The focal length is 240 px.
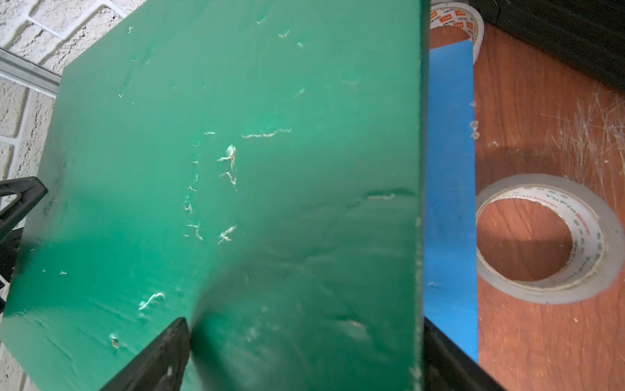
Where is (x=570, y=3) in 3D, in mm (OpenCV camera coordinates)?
(199, -138, 192)

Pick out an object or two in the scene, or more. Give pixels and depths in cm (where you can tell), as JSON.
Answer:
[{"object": "brick wall", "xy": [12, 12]}, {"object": "tape roll", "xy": [548, 241], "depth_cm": 22.6}, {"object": "scratched wooden tabletop", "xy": [558, 117], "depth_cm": 23.9}]

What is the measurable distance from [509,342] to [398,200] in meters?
0.26

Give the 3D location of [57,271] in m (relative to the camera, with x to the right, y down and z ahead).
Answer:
(-0.192, 0.053, 0.168)

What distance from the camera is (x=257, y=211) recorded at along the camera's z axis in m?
0.09

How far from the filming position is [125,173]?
14.2 cm

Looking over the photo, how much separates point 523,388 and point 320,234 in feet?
0.90

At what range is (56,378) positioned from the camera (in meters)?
0.14

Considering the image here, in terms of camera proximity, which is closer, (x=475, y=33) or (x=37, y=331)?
(x=37, y=331)

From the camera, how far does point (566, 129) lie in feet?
0.77

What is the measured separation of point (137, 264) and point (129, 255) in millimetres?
11

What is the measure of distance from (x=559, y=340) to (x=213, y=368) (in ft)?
0.93

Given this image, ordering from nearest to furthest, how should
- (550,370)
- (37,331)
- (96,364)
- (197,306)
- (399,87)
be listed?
(399,87)
(197,306)
(96,364)
(37,331)
(550,370)

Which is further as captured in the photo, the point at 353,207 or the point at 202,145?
the point at 202,145

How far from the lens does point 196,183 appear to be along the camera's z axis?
108mm

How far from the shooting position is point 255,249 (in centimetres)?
8.6

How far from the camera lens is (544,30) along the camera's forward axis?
22.4cm

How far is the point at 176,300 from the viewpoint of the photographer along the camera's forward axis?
0.10m
